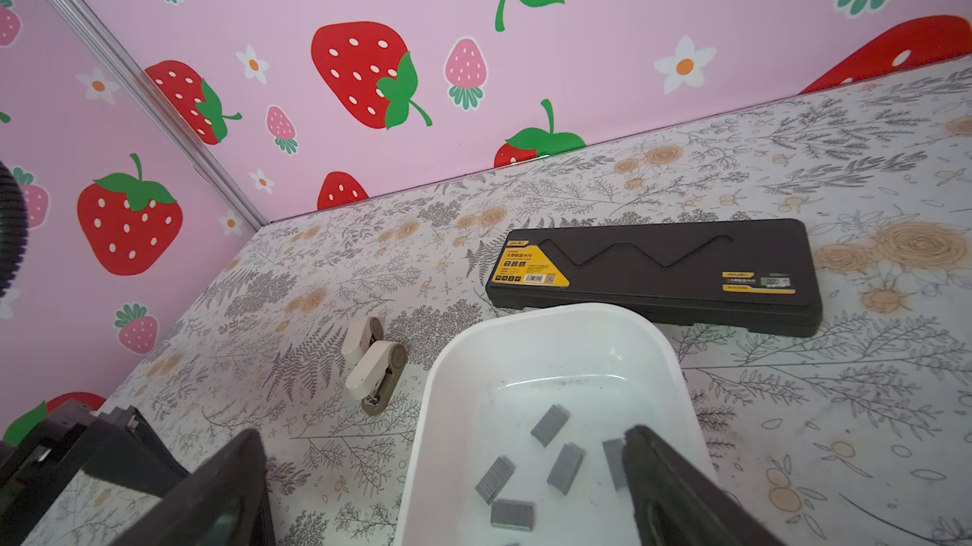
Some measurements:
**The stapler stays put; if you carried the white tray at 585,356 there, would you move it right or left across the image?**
left

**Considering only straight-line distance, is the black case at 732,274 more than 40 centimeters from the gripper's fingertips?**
no

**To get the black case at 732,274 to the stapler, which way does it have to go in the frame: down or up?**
down

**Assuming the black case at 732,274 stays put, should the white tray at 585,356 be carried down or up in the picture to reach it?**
up

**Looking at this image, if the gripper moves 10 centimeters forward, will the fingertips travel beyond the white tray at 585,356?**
no

